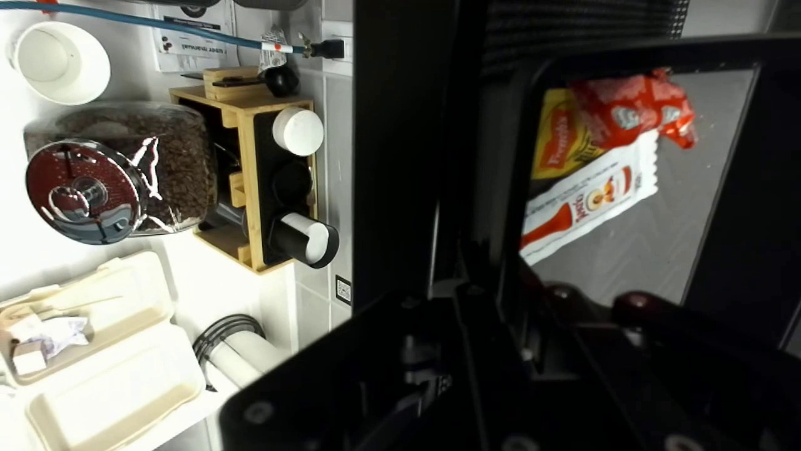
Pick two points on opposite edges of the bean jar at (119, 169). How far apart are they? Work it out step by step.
True size ≈ 17.1 cm
Opposite edges: (108, 103), (131, 237)
Apparent size = √((131 - 108)² + (237 - 103)²) = 136 px
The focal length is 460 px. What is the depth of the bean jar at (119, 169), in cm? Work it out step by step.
Depth = focal length · true size / apparent size = 460 · 17.1 / 136 = 57.8 cm
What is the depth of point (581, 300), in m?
0.125
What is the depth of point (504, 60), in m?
0.184
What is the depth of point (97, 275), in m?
0.684
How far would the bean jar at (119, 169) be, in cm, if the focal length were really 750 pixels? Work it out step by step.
Depth = focal length · true size / apparent size = 750 · 17.1 / 136 = 94.3 cm
